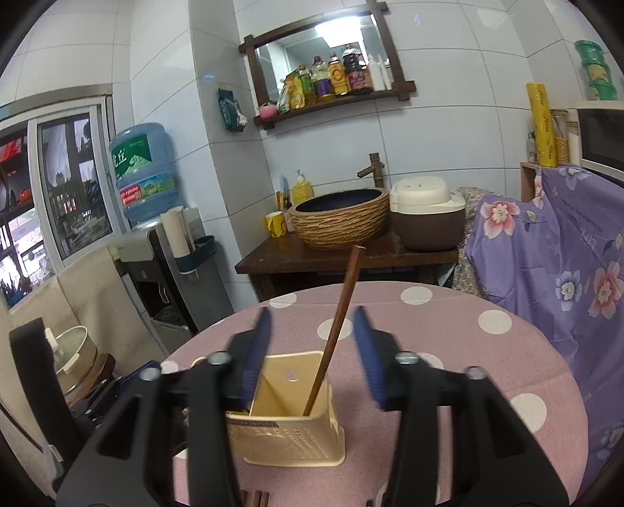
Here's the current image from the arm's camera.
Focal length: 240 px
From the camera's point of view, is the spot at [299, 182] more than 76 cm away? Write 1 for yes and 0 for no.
1
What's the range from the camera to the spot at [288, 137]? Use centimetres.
roughly 107.9 cm
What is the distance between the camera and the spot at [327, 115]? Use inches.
roughly 38.6 in
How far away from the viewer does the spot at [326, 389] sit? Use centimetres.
roughly 16.5 cm
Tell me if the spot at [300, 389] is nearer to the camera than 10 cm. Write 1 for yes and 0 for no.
0
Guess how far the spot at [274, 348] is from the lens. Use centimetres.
roughly 43.3 cm
